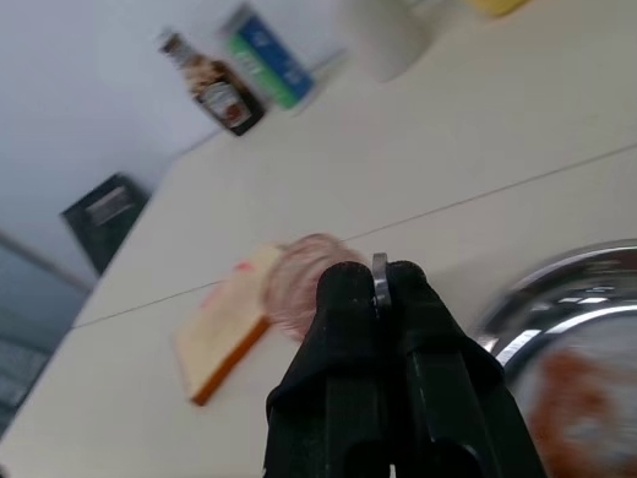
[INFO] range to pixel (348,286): 8.8 cm.
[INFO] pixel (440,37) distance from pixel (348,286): 49.1 cm.
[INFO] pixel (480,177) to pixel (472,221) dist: 3.9 cm.
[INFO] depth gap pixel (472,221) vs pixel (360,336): 24.1 cm.
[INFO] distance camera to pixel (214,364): 38.1 cm.
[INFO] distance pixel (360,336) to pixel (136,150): 99.5 cm.
